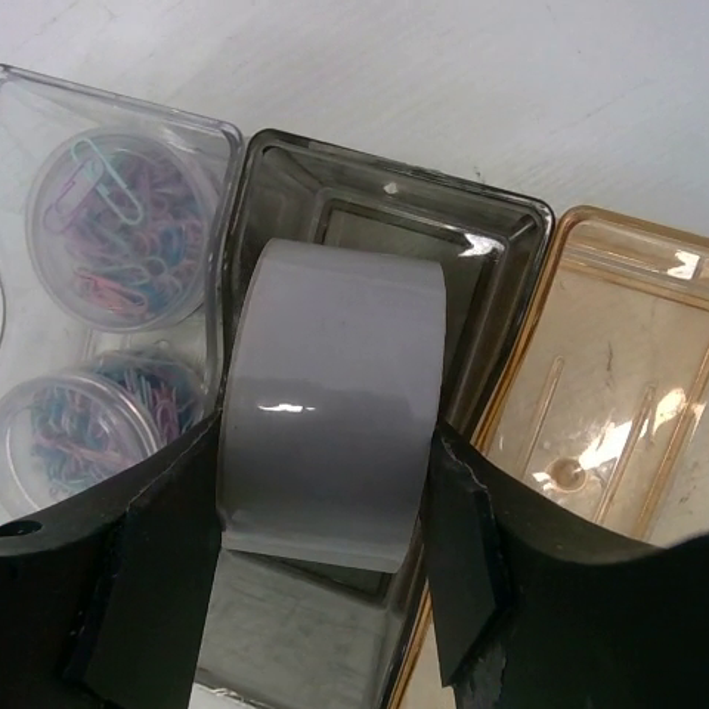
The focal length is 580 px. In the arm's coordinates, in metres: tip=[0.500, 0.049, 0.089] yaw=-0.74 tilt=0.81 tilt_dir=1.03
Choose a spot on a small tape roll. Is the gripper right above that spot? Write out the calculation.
Small tape roll: at (336, 372)
Going straight down, the gripper lands at: (326, 427)
Error right in the image: about 0.008 m
Error up in the image: about 0.017 m
Image right, in the arm's axes = (cos(yaw), sin(yaw)) = (cos(-0.74), sin(-0.74)) = (0.738, -0.674)
Image up, in the arm's axes = (-sin(yaw), cos(yaw)) = (0.674, 0.738)
Move = error right * image right + error up * image up = 0.008 * (0.738, -0.674) + 0.017 * (0.674, 0.738) = (0.017, 0.007) m
New position = tip + move = (0.500, 0.049) + (0.017, 0.007) = (0.517, 0.056) m
Length of the move = sqrt(0.017^2 + 0.007^2) = 0.018 m
Lined up (within 0.02 m)? 0.018 < 0.02, so yes
